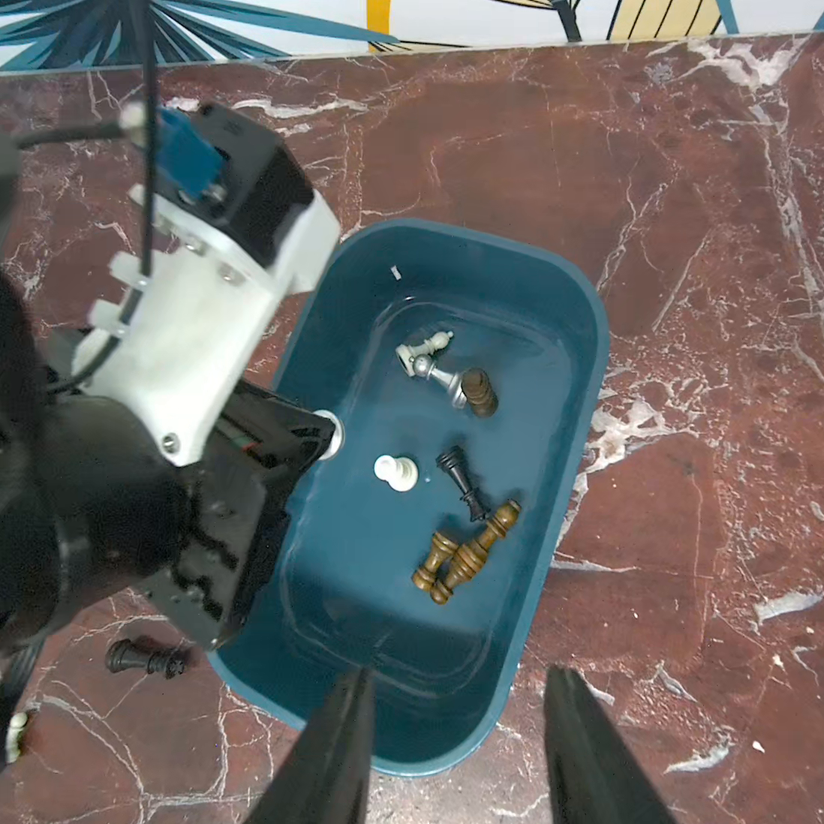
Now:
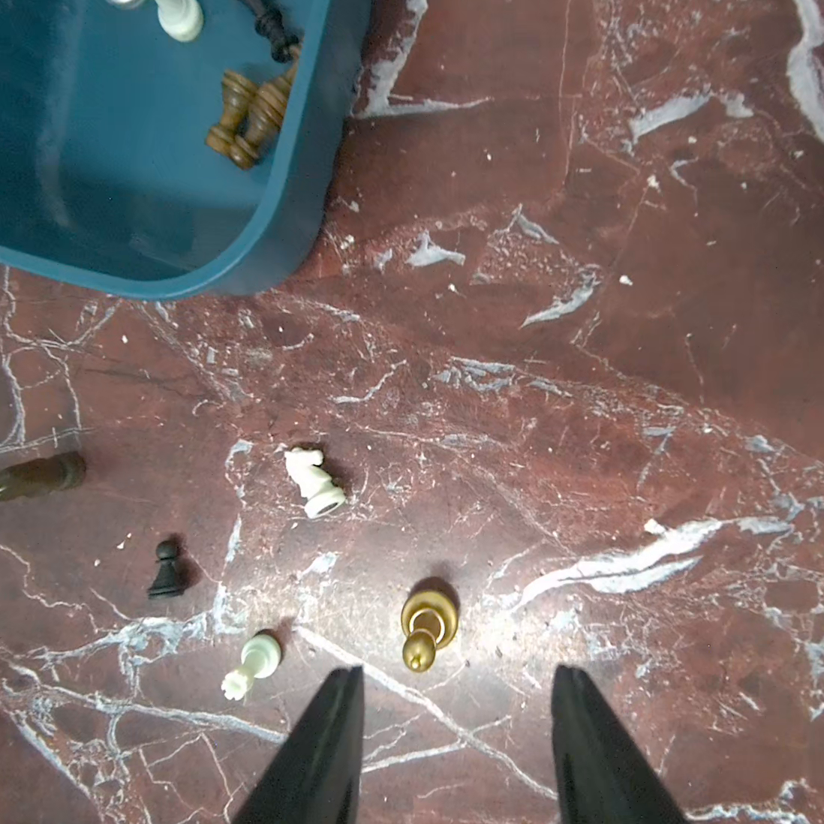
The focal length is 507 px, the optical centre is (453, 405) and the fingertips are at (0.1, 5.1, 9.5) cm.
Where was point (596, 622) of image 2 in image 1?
out of view
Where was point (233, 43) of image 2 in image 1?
[433, 497]
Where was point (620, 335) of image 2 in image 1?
[755, 798]
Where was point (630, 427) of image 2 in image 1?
out of view
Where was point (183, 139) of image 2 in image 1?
[388, 568]
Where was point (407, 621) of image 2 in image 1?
out of view
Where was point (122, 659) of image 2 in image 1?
out of view
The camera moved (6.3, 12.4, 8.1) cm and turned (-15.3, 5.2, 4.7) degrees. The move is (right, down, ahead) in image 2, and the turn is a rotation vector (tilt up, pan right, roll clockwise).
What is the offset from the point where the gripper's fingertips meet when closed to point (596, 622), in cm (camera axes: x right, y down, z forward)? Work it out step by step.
Match in image 1: out of view, so can't triangulate
Depth by eye ≈ 22.6 cm
Right of the camera ≈ 6.4 cm
Down from the camera ≈ 9.0 cm
Offset = (right, down, depth) - fingertips = (6.4, 9.0, 22.6) - (0.1, 5.1, 9.5) = (6.3, 3.9, 13.1) cm
Between the fingers? no
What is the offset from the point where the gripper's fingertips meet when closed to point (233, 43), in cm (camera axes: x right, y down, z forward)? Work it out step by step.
Match in image 1: (433, 497)
Lens distortion: small, but non-square pixels can throw off triangulation
Depth by eye ≈ 22.9 cm
Right of the camera ≈ -10.0 cm
Down from the camera ≈ -15.3 cm
Offset = (right, down, depth) - fingertips = (-10.0, -15.3, 22.9) - (0.1, 5.1, 9.5) = (-10.1, -20.4, 13.4) cm
Between the fingers? no
